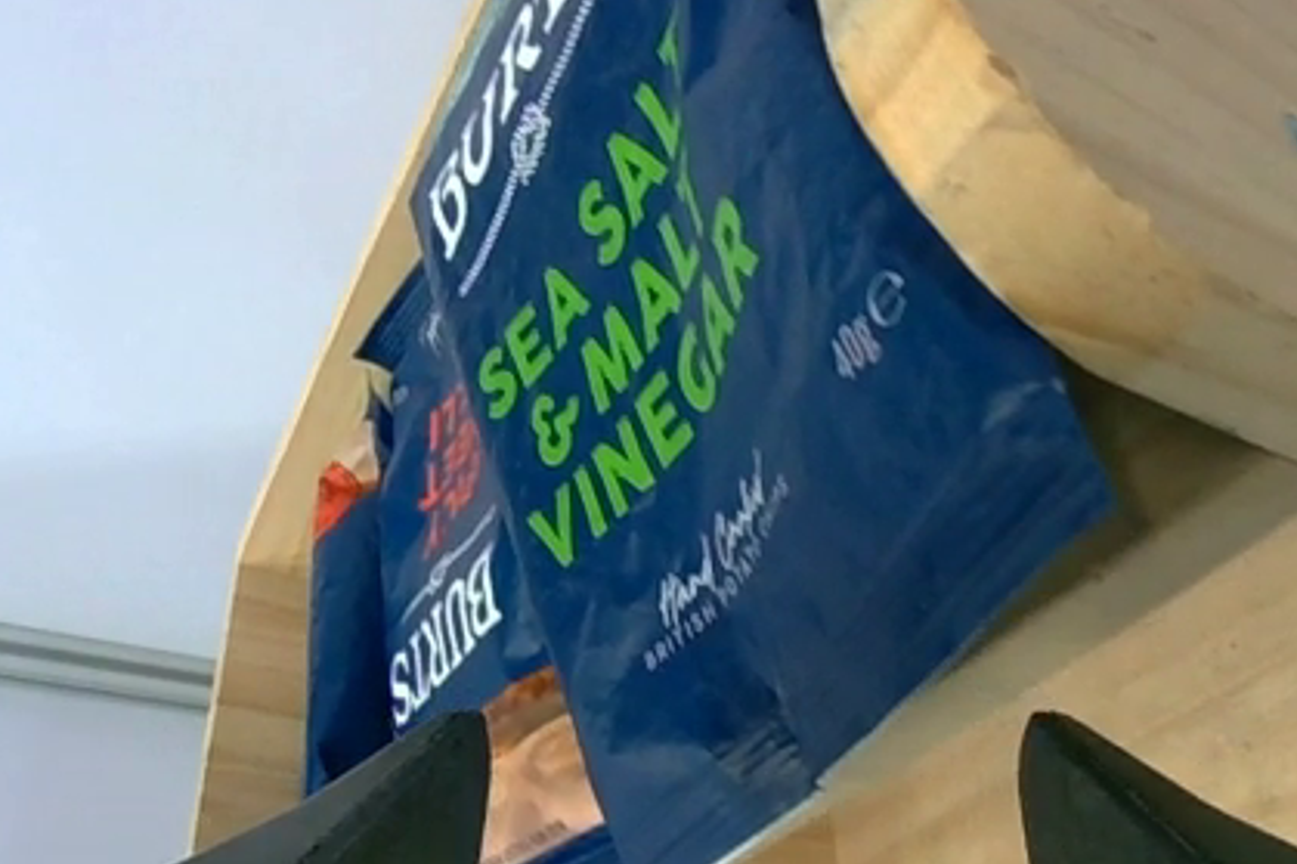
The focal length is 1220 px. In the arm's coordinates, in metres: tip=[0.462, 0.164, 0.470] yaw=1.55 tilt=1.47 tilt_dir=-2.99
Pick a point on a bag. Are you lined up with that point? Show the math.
Bag: pixel (790, 456)
Going straight down, the gripper lands at: (832, 761)
Error right in the picture ≈ 0.013 m, ignoring height (the point only appears left of the landing spot because of the viewpoint)
Error up in the picture ≈ 0.034 m
Picture right, in the arm's axes = (cos(yaw), sin(yaw)) = (cos(1.55), sin(1.55)) = (0.021, 1.000)
Picture up, in the arm's axes = (-sin(yaw), cos(yaw)) = (-1.000, 0.021)
Move = error right · picture right + error up · picture up = 0.013 · (0.021, 1.000) + 0.034 · (-1.000, 0.021) = (-0.034, 0.014) m
New position = tip + move = (0.462, 0.164) + (-0.034, 0.014) = (0.428, 0.178) m
Length of the move = √((-0.034)² + 0.014²) = 0.037 m
Lined up (within 0.02 m)? 0.037 ≥ 0.02, so no
